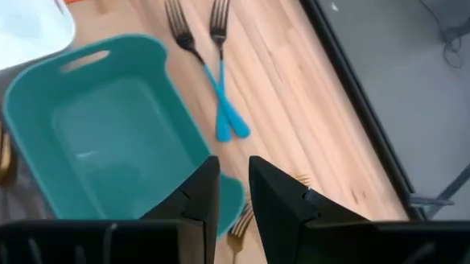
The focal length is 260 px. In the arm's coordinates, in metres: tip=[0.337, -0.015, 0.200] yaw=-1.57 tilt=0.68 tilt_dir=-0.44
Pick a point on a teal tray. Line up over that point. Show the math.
Teal tray: pixel (94, 135)
Going straight down, the gripper lands at: (163, 177)
Error right in the image ≈ -0.078 m
Error up in the image ≈ 0.044 m
Image right, in the arm's axes = (cos(yaw), sin(yaw)) = (cos(-1.57), sin(-1.57)) = (0.001, -1.000)
Image up, in the arm's axes = (-sin(yaw), cos(yaw)) = (1.000, 0.001)
Move = error right × image right + error up × image up = -0.078 × (0.001, -1.000) + 0.044 × (1.000, 0.001) = (0.044, 0.078) m
Target = tip + move = (0.337, -0.015) + (0.044, 0.078) = (0.381, 0.063) m
Distance to move = √(0.044² + 0.078²) = 0.090 m
Already lined up (within 0.02 m)? 0.090 ≥ 0.02, so no
